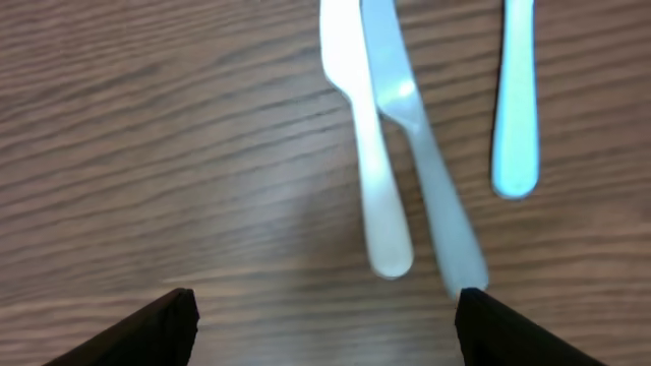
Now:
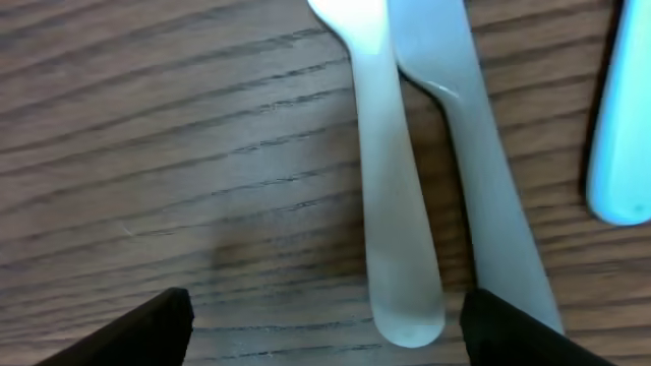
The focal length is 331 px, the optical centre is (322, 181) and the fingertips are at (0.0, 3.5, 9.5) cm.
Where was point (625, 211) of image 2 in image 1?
[512, 189]
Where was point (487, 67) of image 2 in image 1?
[429, 108]
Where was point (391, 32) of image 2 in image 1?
[373, 87]
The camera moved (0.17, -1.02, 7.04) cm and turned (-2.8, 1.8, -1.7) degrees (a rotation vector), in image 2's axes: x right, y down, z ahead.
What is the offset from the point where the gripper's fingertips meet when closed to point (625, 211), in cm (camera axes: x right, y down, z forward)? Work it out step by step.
In image 1: (512, 189)
Lens distortion: small
Corrected for the turn = (512, 189) rotated by (2.8, -1.8, 1.7) degrees = (498, 178)
Parallax in x = 498 - 625 = -127 px
Pixels from centre = 498 - 322 = 176 px
Depth = (focal length × move right - pixels from centre × move ahead) / parallax = (331 × 0.17 - 176 × 7.04) / (-127) = (56.27 - 1239.04) / (-127) = -1182.77 / (-127) = 9.3 cm
Right of the camera = (x - centre x) × depth / focal length = (625 - 322) × 9.3 / 331 = 8.5 cm
Down from the camera = (y - centre y) × depth / focal length = (211 - 181) × 9.3 / 331 = 0.8 cm
Offset = (right, down, depth) - fingertips = (8.5, 0.8, 9.3) - (0.0, 3.5, 9.5) = (8.5, -2.7, -0.2) cm
Is that point where the fingertips would close? no
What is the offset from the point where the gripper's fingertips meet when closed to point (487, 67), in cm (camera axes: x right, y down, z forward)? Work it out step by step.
In image 1: (429, 108)
Lens distortion: small
Corrected for the turn = (429, 108) rotated by (2.8, -1.8, 1.7) degrees = (421, 95)
Parallax in x = 421 - 487 = -66 px
Pixels from centre = 421 - 322 = 99 px
Depth = (focal length × move right - pixels from centre × move ahead) / parallax = (331 × 0.17 - 99 × 7.04) / (-66) = (56.27 - 696.96) / (-66) = -640.69 / (-66) = 9.7 cm
Right of the camera = (x - centre x) × depth / focal length = (487 - 322) × 9.7 / 331 = 4.8 cm
Down from the camera = (y - centre y) × depth / focal length = (67 - 181) × 9.7 / 331 = -3.3 cm
Offset = (right, down, depth) - fingertips = (4.8, -3.3, 9.7) - (0.0, 3.5, 9.5) = (4.8, -6.8, 0.2) cm
Is that point where the fingertips would close? no
